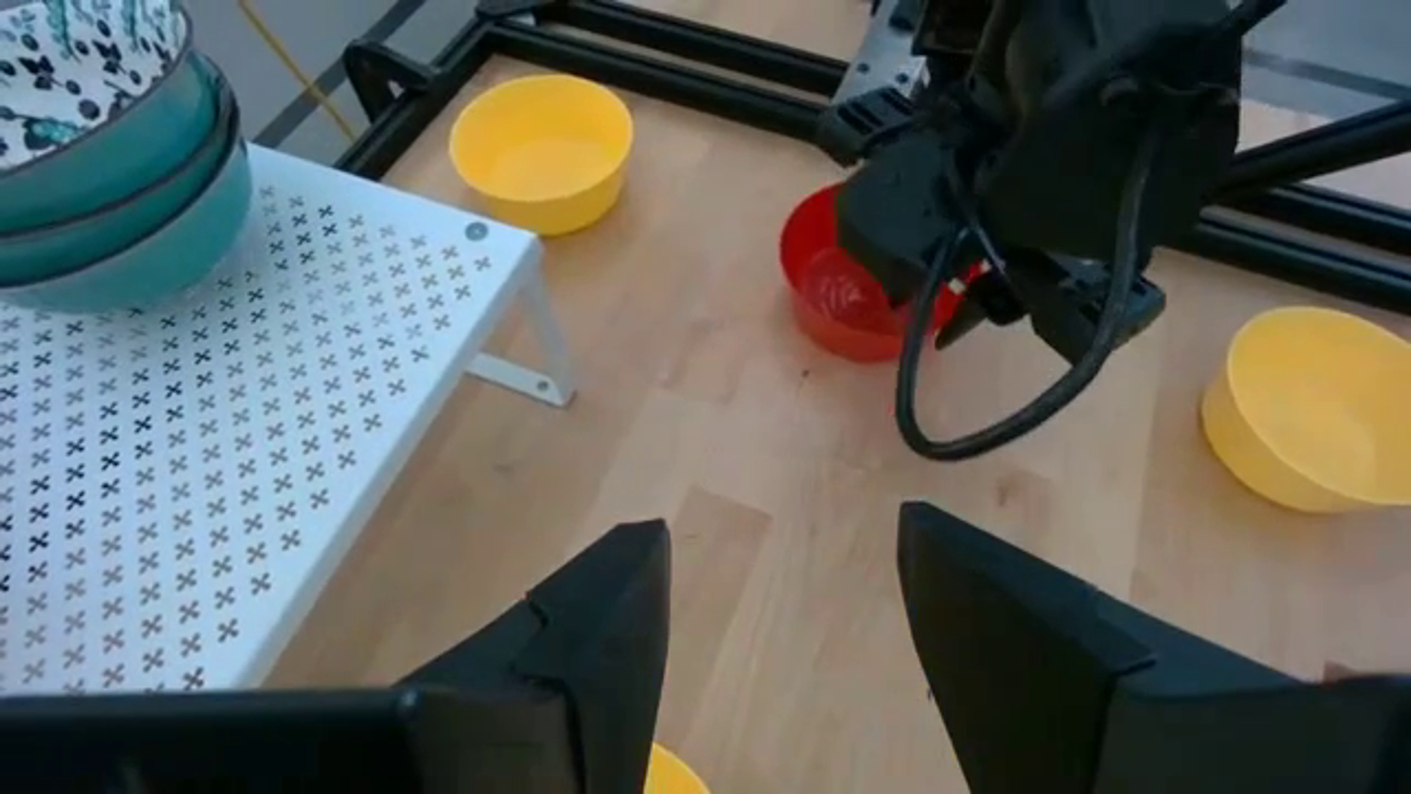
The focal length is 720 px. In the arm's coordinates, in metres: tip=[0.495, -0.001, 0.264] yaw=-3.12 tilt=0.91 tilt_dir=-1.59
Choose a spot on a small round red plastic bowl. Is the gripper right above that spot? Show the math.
Small round red plastic bowl: at (849, 320)
Where the gripper would land: (707, 744)
Error right in the image ≈ 0.084 m
Error up in the image ≈ 0.230 m
Image right, in the arm's axes = (cos(yaw), sin(yaw)) = (cos(-3.12), sin(-3.12)) = (-1.000, -0.022)
Image up, in the arm's axes = (-sin(yaw), cos(yaw)) = (0.022, -1.000)
Move = error right * image right + error up * image up = 0.084 * (-1.000, -0.022) + 0.230 * (0.022, -1.000) = (-0.079, -0.232) m
New position = tip + move = (0.495, -0.001) + (-0.079, -0.232) = (0.416, -0.233) m
Distance to move = sqrt((-0.079)^2 + (-0.232)^2) = 0.245 m
Lined up (within 0.02 m)? 0.245 >= 0.02, so no
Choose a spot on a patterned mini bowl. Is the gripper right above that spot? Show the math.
Patterned mini bowl: at (104, 89)
Where the gripper would land: (707, 744)
Error right in the image ≈ -0.250 m
Error up in the image ≈ 0.215 m
Image right, in the arm's axes = (cos(yaw), sin(yaw)) = (cos(-3.12), sin(-3.12)) = (-1.000, -0.022)
Image up, in the arm's axes = (-sin(yaw), cos(yaw)) = (0.022, -1.000)
Move = error right * image right + error up * image up = -0.250 * (-1.000, -0.022) + 0.215 * (0.022, -1.000) = (0.255, -0.209) m
New position = tip + move = (0.495, -0.001) + (0.255, -0.209) = (0.750, -0.210) m
Distance to move = sqrt(0.255^2 + (-0.209)^2) = 0.330 m
Lined up (within 0.02 m)? 0.330 >= 0.02, so no
